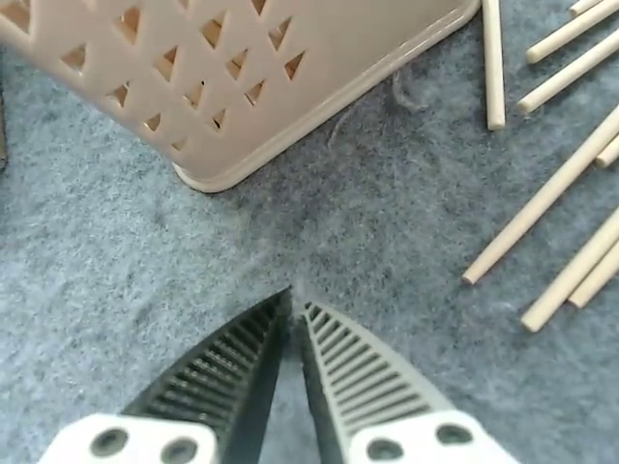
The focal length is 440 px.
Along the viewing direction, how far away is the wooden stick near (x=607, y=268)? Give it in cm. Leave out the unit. 13.0
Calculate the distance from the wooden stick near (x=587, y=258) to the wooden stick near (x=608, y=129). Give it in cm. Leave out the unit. 4.3
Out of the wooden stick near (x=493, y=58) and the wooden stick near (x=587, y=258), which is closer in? wooden stick near (x=587, y=258)
